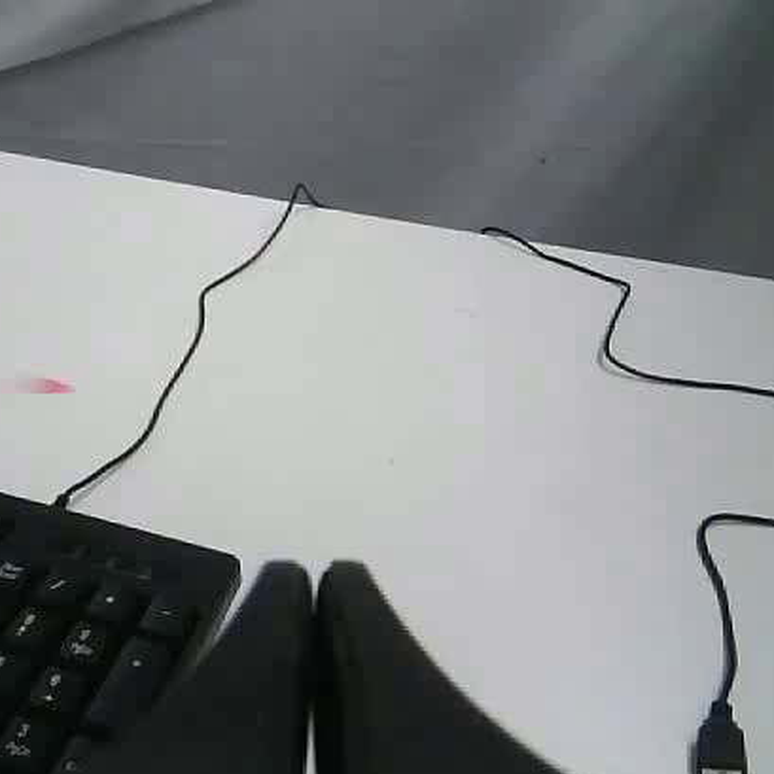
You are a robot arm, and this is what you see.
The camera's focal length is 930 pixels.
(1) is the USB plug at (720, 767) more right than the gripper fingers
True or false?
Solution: True
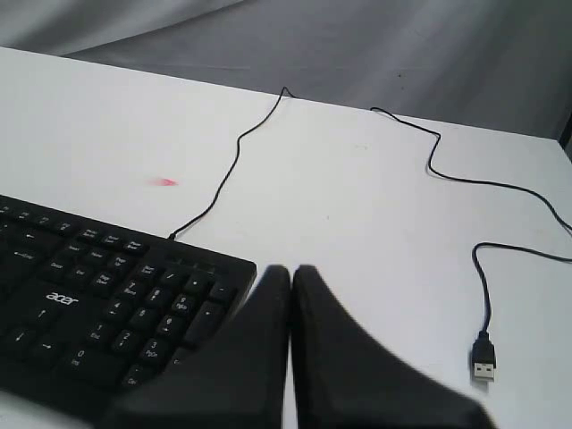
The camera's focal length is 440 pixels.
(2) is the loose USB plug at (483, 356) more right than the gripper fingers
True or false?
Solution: True
